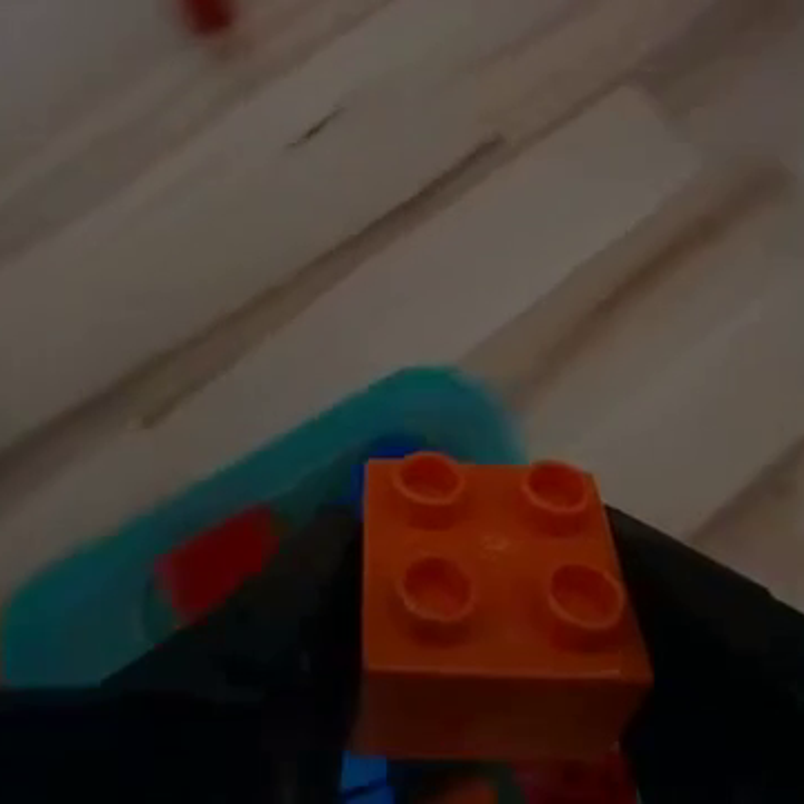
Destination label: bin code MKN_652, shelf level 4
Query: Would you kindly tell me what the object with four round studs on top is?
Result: A toy building brick
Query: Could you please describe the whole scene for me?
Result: An orange toy brick with four round studs is held between dark gripper fingers in the foreground. Behind it is a teal tray or container with red and blue pieces in it, resting on a pale, wood-look surface. The picture is dim, and the background is blurry.
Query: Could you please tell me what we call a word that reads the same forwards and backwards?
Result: A palindrome
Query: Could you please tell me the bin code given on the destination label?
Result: The bin code is MKN_652.
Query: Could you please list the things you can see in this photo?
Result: I can see a studded orange brick, dark gripper fingers, a teal container, some red and blue pieces, and a pale wood-look surface.
